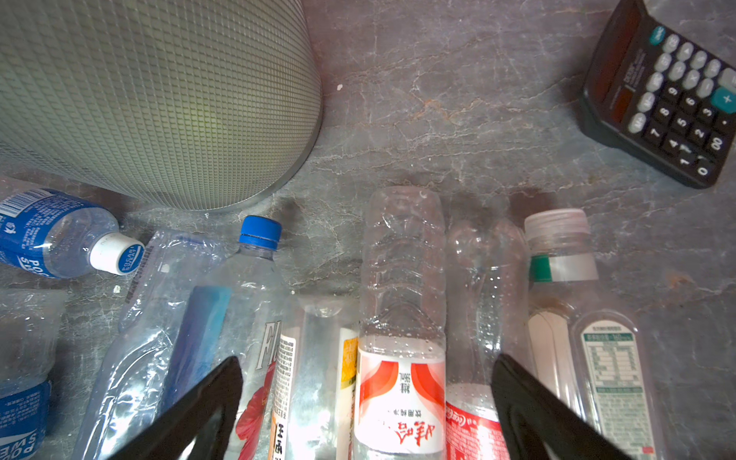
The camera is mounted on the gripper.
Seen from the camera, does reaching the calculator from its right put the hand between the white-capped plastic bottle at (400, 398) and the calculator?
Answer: no
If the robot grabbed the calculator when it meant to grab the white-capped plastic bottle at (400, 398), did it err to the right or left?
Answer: right
